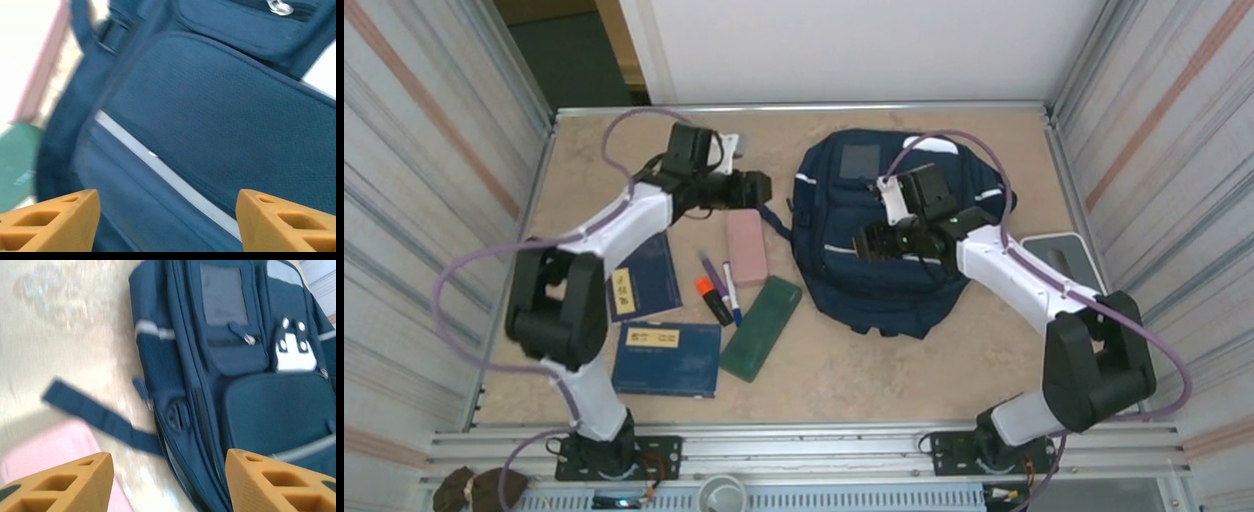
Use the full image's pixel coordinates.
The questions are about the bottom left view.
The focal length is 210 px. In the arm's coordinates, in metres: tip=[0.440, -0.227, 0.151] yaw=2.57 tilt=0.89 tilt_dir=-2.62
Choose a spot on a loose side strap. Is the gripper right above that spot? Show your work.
Loose side strap: pixel (100, 417)
Spot straight below the gripper: (101, 453)
Offset right in the image ≈ -0.006 m
Offset up in the image ≈ 0.035 m
Image right, in the arm's axes = (cos(yaw), sin(yaw)) = (cos(2.57), sin(2.57)) = (-0.841, 0.541)
Image up, in the arm's axes = (-sin(yaw), cos(yaw)) = (-0.541, -0.841)
Move = offset right × image right + offset up × image up = -0.006 × (-0.841, 0.541) + 0.035 × (-0.541, -0.841) = (-0.014, -0.033) m
Target = tip + move = (0.440, -0.227) + (-0.014, -0.033) = (0.426, -0.260) m
Distance to move = √((-0.014)² + (-0.033)²) = 0.036 m
Lined up (within 0.02 m)? 0.036 ≥ 0.02, so no
